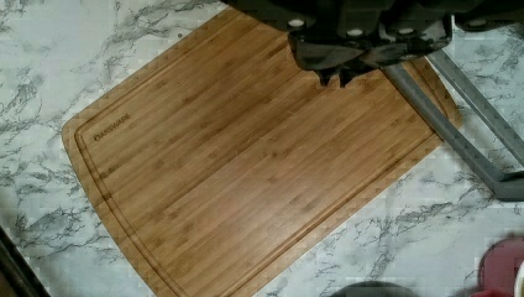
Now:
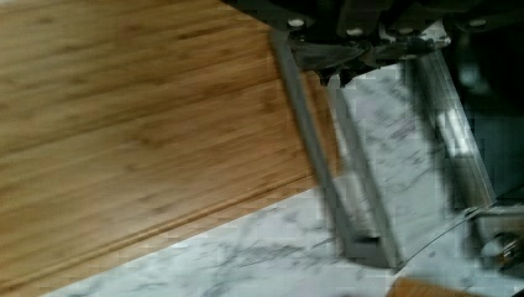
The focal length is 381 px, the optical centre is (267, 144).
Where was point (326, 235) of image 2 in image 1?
[469, 184]
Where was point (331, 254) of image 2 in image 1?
[481, 199]
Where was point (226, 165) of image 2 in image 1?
[350, 150]
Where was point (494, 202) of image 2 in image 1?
out of view
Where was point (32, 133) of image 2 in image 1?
[188, 177]
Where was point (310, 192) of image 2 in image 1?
[438, 149]
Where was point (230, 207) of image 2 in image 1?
[367, 186]
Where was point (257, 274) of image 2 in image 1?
[413, 238]
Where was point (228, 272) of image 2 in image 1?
[388, 242]
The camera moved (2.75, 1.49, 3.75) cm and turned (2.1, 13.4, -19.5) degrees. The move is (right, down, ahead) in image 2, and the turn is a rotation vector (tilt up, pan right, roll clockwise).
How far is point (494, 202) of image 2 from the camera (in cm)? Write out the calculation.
Match in image 1: out of view, so can't triangulate
Estimated depth ≈ 46.7 cm
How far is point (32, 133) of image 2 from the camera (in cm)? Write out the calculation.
Match in image 1: (188, 177)
Lens distortion: small
Without the rotation = (188, 177) rotated by (-2.1, -13.4, 19.5) degrees = (80, 148)
Shift in x = 80 - 32 = 48 px
Pixels from centre = 80 - 267 = -187 px
Depth = (focal length * move right - pixels from centre * move ahead) / shift = (381 * 2.75 - (-187) * 3.75) / 48 = (1047.75 - (-701.25)) / 48 = 1749 / 48 = 36.4 cm
